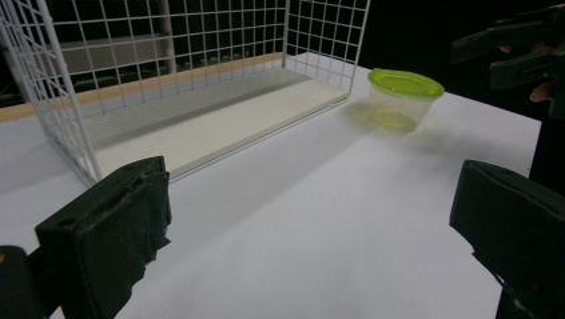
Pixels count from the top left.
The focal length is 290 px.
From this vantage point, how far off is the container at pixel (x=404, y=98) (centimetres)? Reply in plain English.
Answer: Along the camera's viewing axis, the container at pixel (x=404, y=98) is 37.7 cm out.
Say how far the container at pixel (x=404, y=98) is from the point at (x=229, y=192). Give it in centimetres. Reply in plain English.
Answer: The vector from the container at pixel (x=404, y=98) to the point at (x=229, y=192) has a length of 25.8 cm.
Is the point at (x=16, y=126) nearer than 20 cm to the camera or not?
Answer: no
